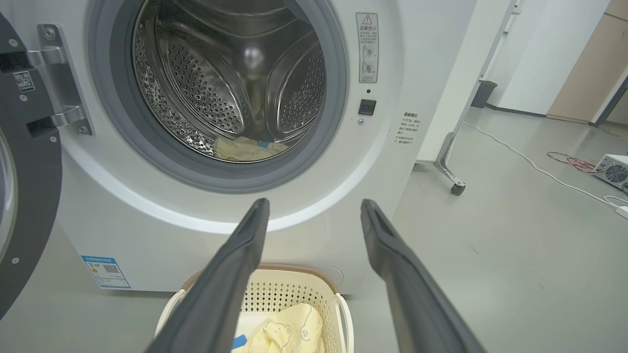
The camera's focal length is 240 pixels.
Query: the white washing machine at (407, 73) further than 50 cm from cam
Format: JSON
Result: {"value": false}
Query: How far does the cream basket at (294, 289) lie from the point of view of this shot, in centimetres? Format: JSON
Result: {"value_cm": 49.8}
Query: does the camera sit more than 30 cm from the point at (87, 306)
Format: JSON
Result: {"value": true}
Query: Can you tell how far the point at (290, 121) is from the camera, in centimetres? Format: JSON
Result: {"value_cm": 73.8}
